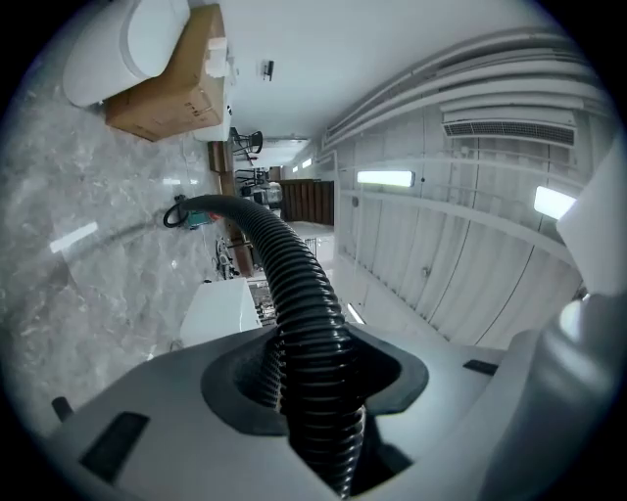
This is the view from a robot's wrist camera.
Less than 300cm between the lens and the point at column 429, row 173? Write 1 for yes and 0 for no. 1
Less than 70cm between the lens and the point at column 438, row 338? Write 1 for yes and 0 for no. 0
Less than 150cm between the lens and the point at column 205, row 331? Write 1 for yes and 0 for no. 1
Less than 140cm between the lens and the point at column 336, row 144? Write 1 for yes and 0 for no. 0
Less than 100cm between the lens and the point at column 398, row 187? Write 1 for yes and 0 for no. 0
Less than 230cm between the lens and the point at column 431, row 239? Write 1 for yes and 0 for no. 1
